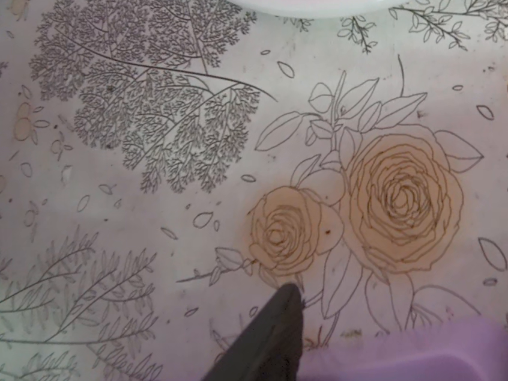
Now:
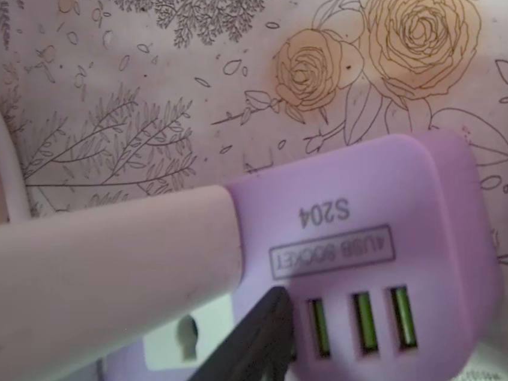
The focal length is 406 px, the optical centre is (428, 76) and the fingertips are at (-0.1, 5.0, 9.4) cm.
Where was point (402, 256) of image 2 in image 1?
out of view
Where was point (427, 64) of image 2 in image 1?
[409, 236]
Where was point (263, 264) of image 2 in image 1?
out of view
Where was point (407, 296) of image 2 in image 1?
out of view
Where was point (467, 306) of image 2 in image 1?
out of view
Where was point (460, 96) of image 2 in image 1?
[443, 273]
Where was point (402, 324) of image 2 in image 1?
out of view
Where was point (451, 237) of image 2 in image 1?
out of view
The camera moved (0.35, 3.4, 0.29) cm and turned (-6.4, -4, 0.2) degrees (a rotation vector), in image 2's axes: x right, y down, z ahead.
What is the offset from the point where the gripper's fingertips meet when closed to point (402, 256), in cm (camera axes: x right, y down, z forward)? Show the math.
In image 1: out of view, so can't triangulate
Depth by eye ≈ 8.3 cm
Right of the camera ≈ -0.5 cm
Down from the camera ≈ 3.5 cm
From the fingertips = (right, down, depth) - fingertips = (-0.5, 3.5, 8.3) - (-0.1, 5.0, 9.4) = (-0.4, -1.5, -1.1) cm
Between the fingers? no
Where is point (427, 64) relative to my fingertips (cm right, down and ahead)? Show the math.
In image 1: (409, 236)
Lens distortion: small, but non-square pixels can throw off triangulation
Depth by eye ≈ 12.2 cm
Right of the camera = (x - centre x) × depth / focal length = (427 - 428) × 12.2 / 406 = 0.0 cm
Down from the camera = (y - centre y) × depth / focal length = (64 - 76) × 12.2 / 406 = -0.4 cm
From the fingertips = (right, down, depth) - fingertips = (0.0, -0.4, 12.2) - (-0.1, 5.0, 9.4) = (0.1, -5.4, 2.8) cm
Between the fingers? no
